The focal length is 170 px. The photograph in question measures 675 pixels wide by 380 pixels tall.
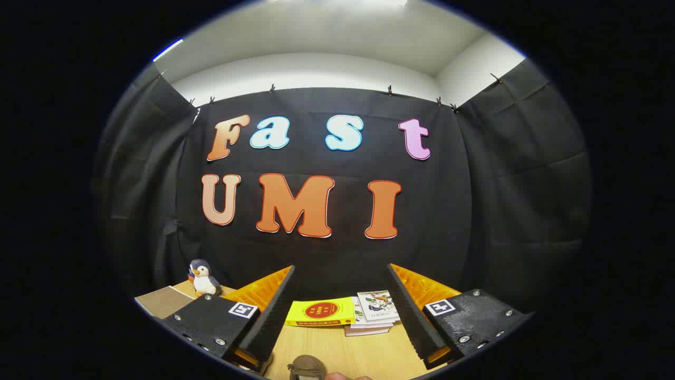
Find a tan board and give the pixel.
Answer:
[161,301]

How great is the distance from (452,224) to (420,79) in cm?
151.6

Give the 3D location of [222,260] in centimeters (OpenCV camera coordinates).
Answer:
(-68.3, 41.8, 75.1)

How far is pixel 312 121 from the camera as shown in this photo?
2.860 ft

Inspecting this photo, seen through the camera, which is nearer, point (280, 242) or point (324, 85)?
point (280, 242)

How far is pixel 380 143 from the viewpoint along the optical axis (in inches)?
33.78

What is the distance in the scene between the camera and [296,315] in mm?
472

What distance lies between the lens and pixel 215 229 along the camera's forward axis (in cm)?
77.4

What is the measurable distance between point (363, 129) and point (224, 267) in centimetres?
120.0

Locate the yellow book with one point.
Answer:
[320,312]

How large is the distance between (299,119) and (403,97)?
0.701 meters

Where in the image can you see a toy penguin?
(203,278)

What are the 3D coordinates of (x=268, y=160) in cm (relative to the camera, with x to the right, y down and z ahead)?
(-38.8, -21.7, 82.8)

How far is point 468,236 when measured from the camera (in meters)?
0.803

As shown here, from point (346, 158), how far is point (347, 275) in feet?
2.155

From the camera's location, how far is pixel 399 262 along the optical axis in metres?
0.767

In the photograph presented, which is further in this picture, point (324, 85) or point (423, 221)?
point (324, 85)

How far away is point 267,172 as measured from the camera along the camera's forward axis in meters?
0.817

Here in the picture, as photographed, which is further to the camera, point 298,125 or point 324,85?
point 324,85

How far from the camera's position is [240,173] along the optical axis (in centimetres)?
81.6

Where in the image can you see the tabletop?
(337, 351)
